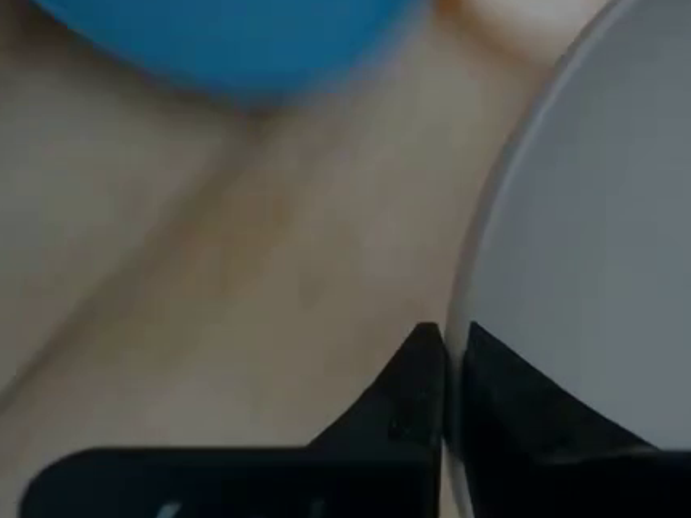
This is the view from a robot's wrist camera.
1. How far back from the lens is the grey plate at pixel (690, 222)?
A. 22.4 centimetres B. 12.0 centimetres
B. 12.0 centimetres
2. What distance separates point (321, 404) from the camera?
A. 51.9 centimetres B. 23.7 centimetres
B. 23.7 centimetres
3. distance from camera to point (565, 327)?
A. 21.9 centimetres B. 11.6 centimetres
B. 11.6 centimetres
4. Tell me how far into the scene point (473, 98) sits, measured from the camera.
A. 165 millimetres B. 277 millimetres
B. 277 millimetres
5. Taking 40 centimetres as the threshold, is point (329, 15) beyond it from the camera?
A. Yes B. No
B. No
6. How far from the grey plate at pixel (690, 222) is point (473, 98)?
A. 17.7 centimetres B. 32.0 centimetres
A. 17.7 centimetres
